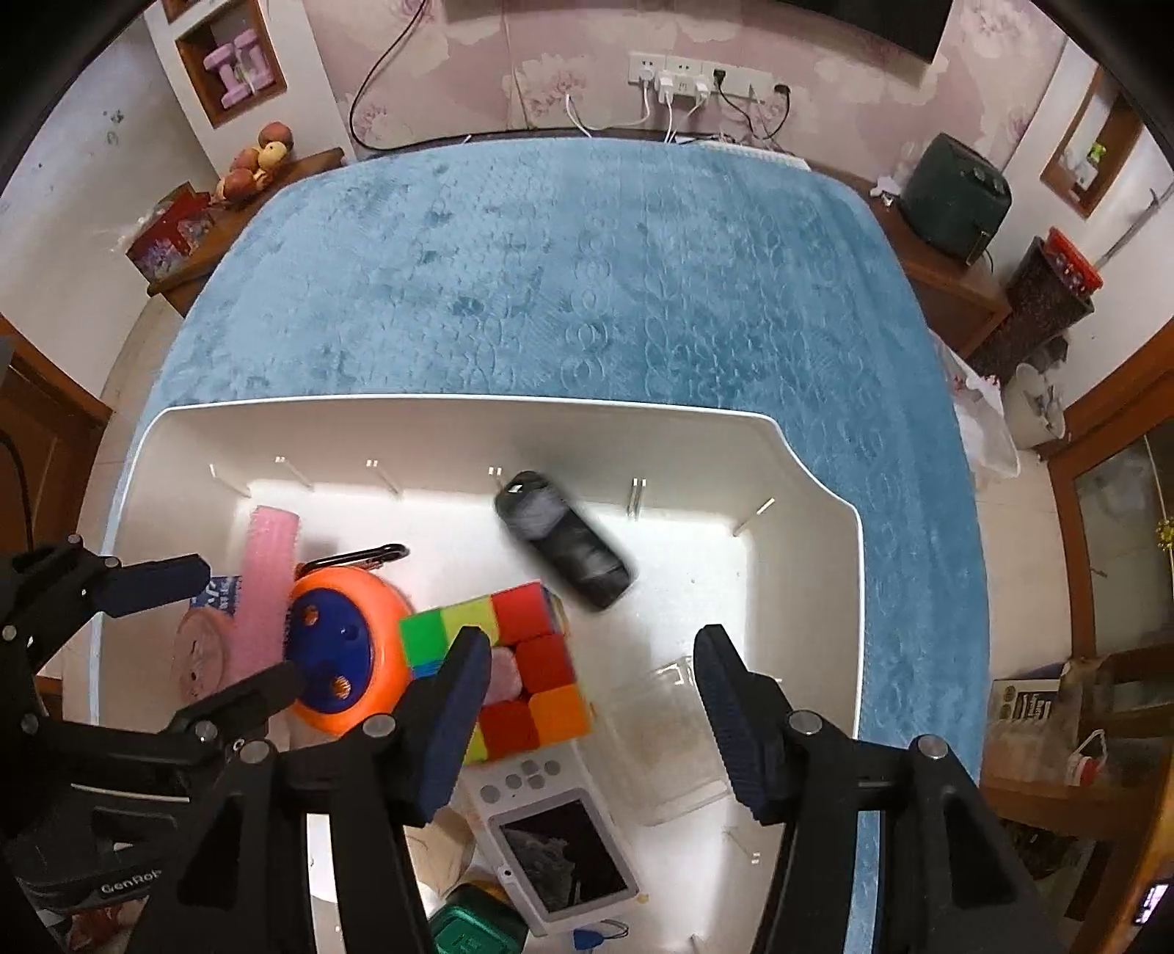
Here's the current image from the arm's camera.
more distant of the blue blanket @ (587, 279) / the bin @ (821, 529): blue blanket
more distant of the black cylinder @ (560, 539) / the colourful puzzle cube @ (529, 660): black cylinder
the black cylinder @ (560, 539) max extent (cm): 6.6
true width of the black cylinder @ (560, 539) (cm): 2.5
